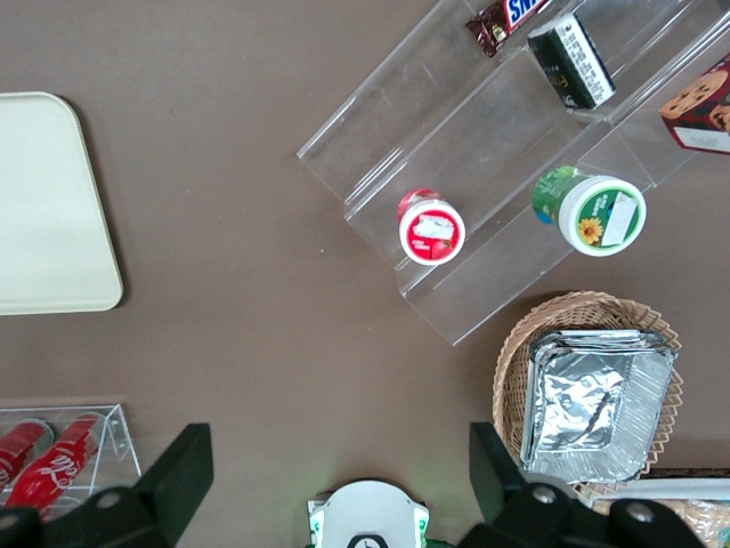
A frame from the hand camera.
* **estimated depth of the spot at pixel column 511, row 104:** 49.5 centimeters
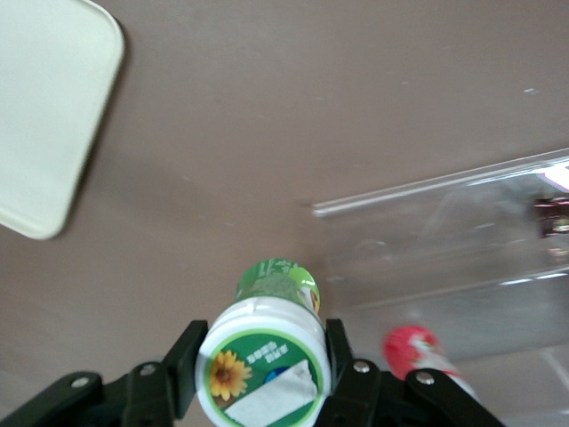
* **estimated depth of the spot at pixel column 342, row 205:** 38.1 centimeters
